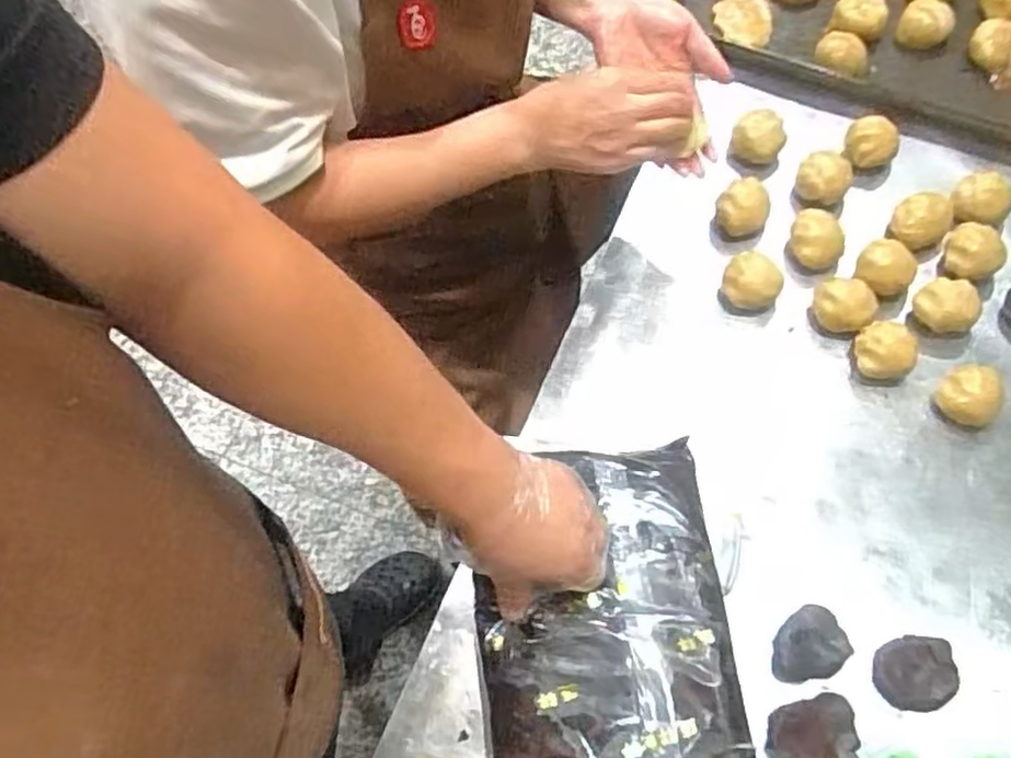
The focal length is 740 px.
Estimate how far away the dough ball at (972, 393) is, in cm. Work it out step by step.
Endpoints: (930, 397), (1004, 397)
True size: about 6.9 cm
Size in pixels = 1004 - 930 = 74 px
Distance = focal length * true size / size in pixels = 740 * 6.9 / 74 = 69.0 cm
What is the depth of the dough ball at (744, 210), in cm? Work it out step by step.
Endpoints: (741, 177), (741, 242)
True size: about 6.7 cm
Size in pixels = 242 - 177 = 65 px
Distance = focal length * true size / size in pixels = 740 * 6.7 / 65 = 76.3 cm
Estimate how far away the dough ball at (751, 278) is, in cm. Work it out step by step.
Endpoints: (751, 250), (751, 316)
True size: about 6.5 cm
Size in pixels = 316 - 250 = 66 px
Distance = focal length * true size / size in pixels = 740 * 6.5 / 66 = 72.9 cm
